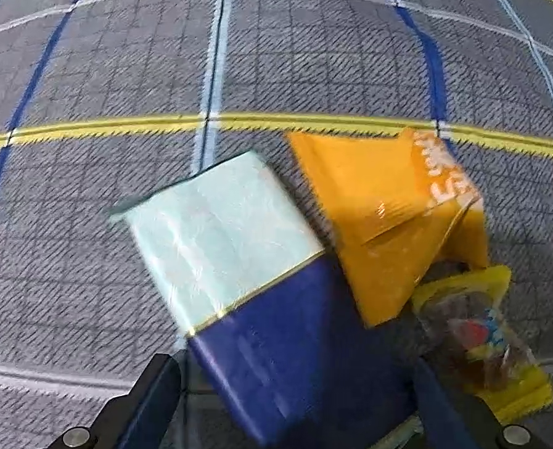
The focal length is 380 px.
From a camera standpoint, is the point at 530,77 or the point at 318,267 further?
the point at 530,77

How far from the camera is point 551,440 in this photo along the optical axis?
107mm

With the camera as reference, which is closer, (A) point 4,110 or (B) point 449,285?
(B) point 449,285

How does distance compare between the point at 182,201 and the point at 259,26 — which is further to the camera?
the point at 259,26

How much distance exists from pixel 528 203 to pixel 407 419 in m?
0.116

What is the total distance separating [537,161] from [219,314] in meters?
0.168

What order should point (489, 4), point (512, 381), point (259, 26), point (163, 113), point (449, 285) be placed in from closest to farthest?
1. point (512, 381)
2. point (449, 285)
3. point (163, 113)
4. point (259, 26)
5. point (489, 4)

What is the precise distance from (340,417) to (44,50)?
23.9cm

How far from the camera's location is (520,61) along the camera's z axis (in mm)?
192

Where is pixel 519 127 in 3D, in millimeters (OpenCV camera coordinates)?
(126, -54, 166)

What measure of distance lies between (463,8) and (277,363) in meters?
0.253

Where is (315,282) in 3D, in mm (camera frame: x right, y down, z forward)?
(12, 18, 115)

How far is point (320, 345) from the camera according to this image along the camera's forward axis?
10.7 centimetres

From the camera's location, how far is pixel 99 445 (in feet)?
0.219

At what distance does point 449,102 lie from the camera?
0.167 metres

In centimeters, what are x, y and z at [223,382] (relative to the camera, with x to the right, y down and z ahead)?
(-1.6, 4.5, 10.2)

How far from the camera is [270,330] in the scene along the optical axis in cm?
10.8

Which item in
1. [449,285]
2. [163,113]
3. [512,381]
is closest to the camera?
[512,381]

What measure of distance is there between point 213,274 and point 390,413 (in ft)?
0.227

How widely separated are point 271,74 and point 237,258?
0.096 m

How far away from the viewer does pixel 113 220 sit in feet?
0.451

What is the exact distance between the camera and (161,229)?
0.121 metres

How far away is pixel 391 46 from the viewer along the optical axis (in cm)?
17.8
